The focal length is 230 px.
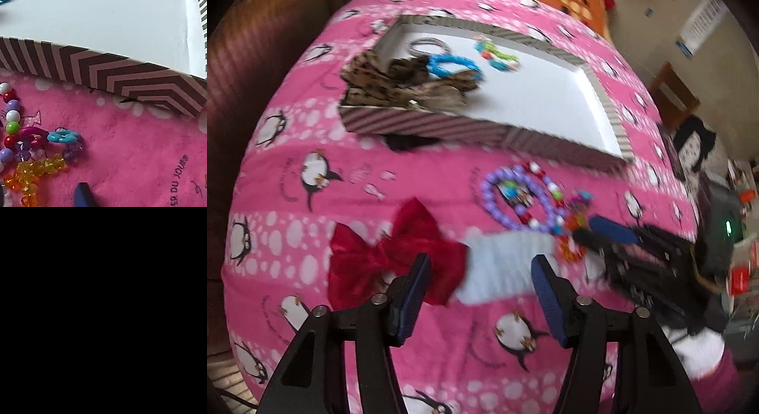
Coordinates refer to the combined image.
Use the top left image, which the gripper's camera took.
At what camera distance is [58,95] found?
15.5cm

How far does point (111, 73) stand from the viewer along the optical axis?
0.436 feet

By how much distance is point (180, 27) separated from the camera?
0.200 metres

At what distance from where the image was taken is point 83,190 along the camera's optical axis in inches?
4.26

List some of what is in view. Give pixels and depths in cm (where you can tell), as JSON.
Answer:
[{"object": "box", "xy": [69, 62], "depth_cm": 13.4}, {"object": "orange bead bracelet", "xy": [29, 187]}, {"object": "blanket", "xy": [180, 128], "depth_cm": 14.6}]

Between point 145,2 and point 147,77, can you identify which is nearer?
point 147,77

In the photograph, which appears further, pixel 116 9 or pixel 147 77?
pixel 116 9

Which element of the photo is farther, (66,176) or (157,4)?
(157,4)

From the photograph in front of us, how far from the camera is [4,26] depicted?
0.646 feet

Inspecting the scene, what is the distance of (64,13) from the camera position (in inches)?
8.08

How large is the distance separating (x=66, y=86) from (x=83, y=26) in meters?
0.067

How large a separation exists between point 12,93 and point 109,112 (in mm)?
69

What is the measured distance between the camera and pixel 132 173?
0.424 feet

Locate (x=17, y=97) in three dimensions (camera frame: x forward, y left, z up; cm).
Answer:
(15.4, 6.1, 0.5)

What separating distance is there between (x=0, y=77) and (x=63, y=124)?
0.068 metres

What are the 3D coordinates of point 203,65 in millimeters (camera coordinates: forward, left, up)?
(149, -72, 28)

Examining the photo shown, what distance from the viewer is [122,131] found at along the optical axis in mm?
143

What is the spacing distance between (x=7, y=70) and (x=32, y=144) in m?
0.073
